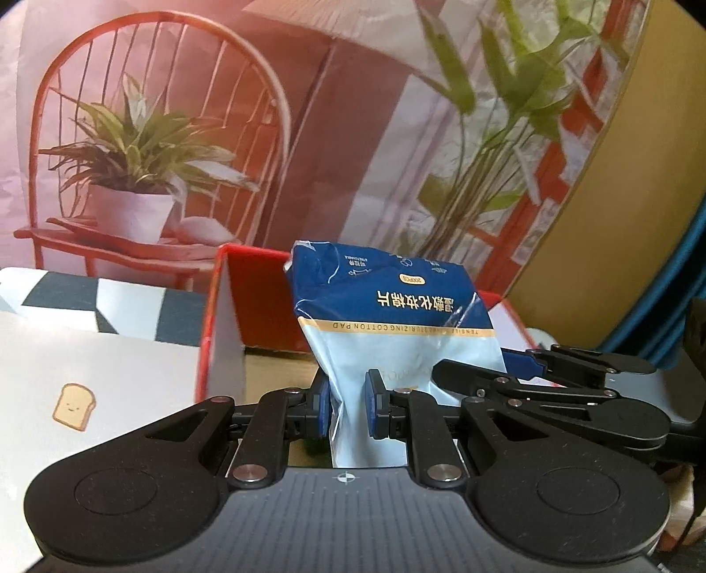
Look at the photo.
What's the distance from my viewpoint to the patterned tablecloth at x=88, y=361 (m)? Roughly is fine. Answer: approx. 0.25 m
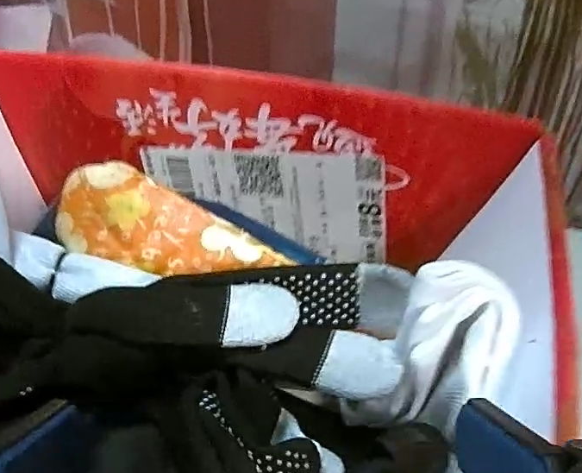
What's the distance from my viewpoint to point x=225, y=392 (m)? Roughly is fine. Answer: approx. 0.20 m
